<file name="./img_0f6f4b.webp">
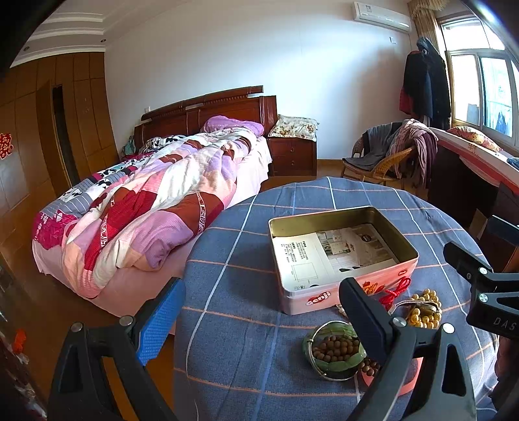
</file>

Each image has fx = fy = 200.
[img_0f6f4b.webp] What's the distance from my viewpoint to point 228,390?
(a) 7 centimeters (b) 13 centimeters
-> b
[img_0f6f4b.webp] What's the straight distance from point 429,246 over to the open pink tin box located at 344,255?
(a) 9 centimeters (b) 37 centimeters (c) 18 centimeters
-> c
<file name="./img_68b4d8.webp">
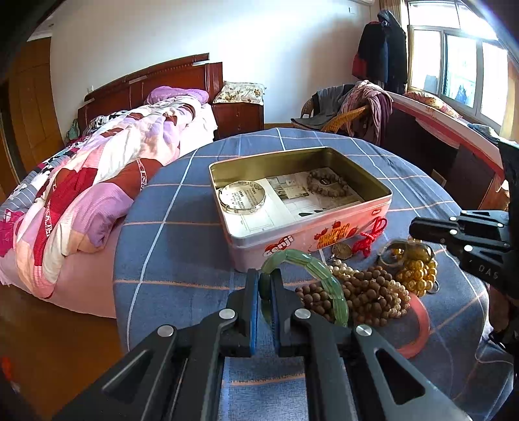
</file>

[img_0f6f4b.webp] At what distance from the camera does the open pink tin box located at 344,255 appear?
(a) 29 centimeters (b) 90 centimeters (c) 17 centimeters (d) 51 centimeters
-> a
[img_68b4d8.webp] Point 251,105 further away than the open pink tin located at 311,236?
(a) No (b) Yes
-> b
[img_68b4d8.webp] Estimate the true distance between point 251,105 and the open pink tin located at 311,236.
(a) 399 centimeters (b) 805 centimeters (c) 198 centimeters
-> c
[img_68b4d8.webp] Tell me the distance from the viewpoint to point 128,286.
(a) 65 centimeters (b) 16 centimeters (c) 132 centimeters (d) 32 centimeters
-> b
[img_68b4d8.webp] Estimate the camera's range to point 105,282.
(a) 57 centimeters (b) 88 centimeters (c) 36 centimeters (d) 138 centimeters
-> c
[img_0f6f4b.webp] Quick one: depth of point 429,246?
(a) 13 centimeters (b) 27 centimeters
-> b
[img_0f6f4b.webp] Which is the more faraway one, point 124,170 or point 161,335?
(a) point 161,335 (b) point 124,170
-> b
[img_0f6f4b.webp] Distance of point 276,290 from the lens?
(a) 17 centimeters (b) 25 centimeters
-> b
